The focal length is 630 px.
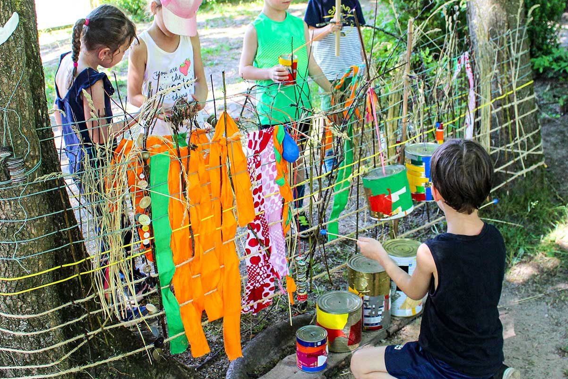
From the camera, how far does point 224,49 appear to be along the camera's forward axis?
8.67 m

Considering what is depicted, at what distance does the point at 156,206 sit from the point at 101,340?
60cm

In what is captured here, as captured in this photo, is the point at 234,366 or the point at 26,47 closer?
the point at 26,47

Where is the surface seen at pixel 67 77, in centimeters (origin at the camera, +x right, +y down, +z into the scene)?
(-99, -51, 288)

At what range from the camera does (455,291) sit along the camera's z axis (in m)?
2.52

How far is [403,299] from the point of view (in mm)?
3341

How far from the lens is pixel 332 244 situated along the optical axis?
4114 millimetres

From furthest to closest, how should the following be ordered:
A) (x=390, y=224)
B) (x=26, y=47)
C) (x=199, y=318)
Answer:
(x=390, y=224)
(x=199, y=318)
(x=26, y=47)

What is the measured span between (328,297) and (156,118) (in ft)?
4.08

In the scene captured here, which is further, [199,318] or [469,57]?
[469,57]

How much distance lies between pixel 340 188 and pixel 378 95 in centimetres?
61

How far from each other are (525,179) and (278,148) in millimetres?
2277

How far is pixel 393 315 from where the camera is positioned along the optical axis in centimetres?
338

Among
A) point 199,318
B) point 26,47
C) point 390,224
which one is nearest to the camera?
point 26,47

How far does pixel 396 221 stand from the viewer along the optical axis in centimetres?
358

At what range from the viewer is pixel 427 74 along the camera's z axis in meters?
4.15

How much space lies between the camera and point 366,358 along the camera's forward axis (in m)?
2.84

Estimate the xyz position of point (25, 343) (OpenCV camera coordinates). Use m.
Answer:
(-0.97, 0.58, 2.43)

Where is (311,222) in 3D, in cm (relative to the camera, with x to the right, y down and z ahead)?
(14, 17, 318)

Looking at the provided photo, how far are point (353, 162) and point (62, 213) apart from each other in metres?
1.50

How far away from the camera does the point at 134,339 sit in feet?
9.23

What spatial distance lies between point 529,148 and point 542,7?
207 centimetres

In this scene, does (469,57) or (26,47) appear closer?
(26,47)
